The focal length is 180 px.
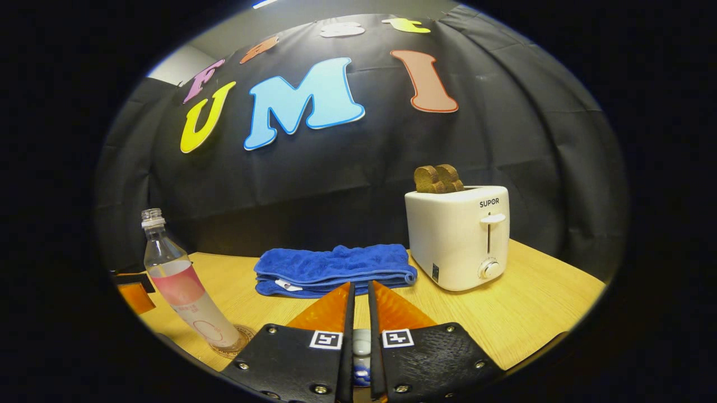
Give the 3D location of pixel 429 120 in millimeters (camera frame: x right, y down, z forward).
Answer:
(190, -263, 402)

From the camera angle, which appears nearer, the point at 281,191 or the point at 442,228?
the point at 442,228

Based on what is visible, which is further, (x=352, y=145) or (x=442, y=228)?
(x=352, y=145)

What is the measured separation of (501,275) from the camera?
20.8 centimetres

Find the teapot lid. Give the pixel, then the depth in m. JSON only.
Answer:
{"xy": [361, 341], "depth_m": 0.067}

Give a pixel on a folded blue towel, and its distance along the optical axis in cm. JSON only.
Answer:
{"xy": [333, 268], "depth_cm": 30.7}

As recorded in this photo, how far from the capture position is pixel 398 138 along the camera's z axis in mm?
406

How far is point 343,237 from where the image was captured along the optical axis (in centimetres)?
43.6

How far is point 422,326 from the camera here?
73mm

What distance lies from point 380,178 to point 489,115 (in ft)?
1.43

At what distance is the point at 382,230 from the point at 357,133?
0.28m

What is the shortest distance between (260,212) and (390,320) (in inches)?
18.09

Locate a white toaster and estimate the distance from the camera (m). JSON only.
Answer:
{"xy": [456, 240], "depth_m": 0.200}

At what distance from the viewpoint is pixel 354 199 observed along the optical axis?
1.382 feet

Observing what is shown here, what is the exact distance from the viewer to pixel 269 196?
1.396 ft

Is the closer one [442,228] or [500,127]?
[442,228]

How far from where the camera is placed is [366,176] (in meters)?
0.41

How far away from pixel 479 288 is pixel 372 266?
194 millimetres

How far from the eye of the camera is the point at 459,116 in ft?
1.31

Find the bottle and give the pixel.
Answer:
(179, 280)

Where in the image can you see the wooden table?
(538, 313)

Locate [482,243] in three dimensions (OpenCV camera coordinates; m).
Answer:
(0.162, 0.056, 0.191)
